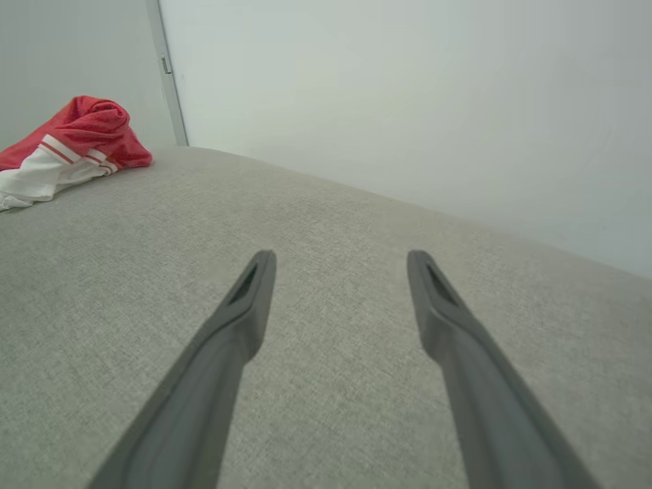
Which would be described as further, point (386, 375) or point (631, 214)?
point (631, 214)

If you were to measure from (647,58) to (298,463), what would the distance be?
1.651 ft

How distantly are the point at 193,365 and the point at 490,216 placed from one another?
0.517 meters

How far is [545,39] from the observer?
0.375 meters

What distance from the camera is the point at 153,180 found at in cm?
41.4

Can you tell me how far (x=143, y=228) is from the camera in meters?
0.305

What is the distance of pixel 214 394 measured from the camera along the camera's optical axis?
0.219ft

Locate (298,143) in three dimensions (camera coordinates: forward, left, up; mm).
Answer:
(683, 57, 210)

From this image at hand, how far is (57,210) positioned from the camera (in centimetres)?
34.1

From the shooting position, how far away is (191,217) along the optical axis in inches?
12.76

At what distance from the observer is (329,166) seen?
0.659m

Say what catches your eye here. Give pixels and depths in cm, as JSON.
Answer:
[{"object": "garment", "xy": [50, 159], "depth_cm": 36.2}]

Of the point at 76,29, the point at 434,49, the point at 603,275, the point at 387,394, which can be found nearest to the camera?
the point at 387,394

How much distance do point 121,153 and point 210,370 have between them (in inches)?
18.12

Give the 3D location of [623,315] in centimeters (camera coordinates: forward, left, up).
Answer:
(21.9, -20.9, -5.0)

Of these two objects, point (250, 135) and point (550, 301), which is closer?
point (550, 301)

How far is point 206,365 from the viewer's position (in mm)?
70

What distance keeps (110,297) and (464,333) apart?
9.36 inches
